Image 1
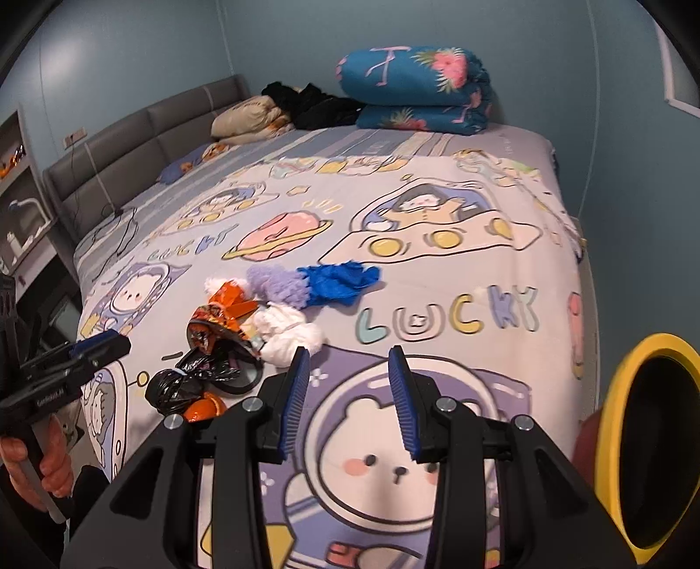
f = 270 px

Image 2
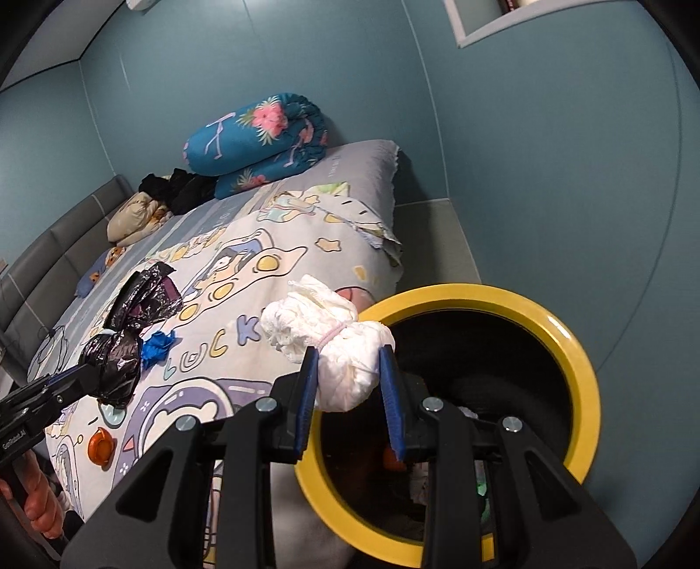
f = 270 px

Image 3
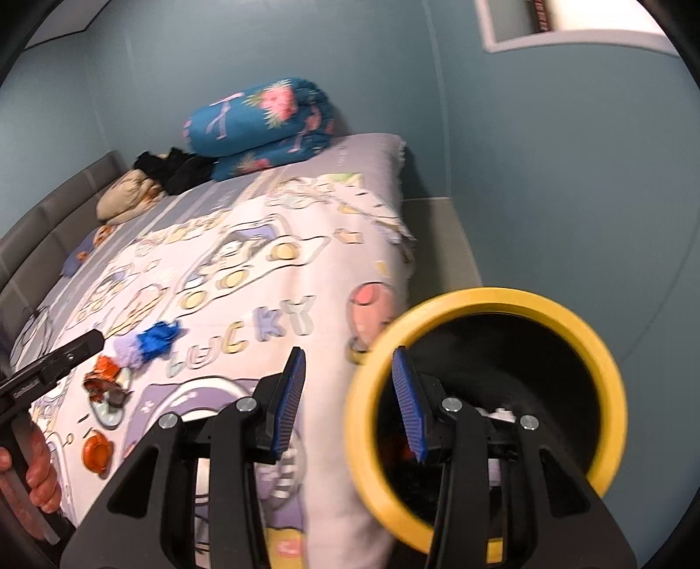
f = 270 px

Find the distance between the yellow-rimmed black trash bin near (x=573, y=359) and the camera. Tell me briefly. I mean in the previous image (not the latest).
Estimated at 6.7 inches.
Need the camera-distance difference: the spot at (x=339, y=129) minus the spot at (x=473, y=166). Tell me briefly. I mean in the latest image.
Approximately 18.4 inches.
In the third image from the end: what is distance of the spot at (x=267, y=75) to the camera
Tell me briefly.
Estimated at 63.8 inches.
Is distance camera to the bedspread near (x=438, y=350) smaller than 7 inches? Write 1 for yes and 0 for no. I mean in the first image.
0
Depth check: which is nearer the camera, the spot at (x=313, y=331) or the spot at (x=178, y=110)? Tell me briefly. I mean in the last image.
The spot at (x=313, y=331), I think.
